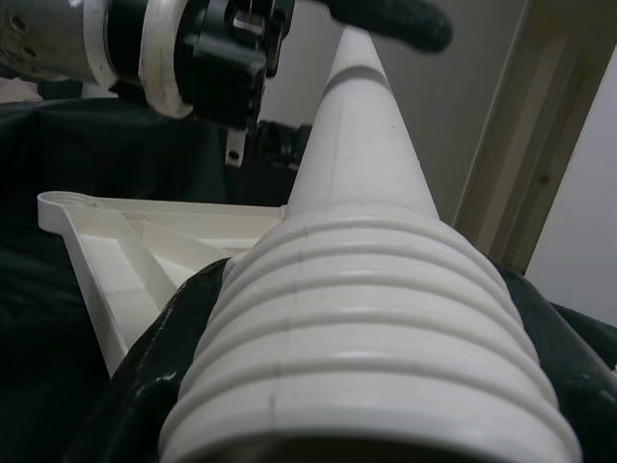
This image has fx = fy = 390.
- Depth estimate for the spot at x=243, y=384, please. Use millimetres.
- about 50 millimetres
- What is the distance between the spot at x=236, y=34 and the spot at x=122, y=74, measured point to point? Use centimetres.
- about 5.2 centimetres
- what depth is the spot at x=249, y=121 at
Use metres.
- about 0.161 metres
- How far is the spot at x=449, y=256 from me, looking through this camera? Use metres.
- about 0.060 metres
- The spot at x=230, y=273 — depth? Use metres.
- about 0.065 metres
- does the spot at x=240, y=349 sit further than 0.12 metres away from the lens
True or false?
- false
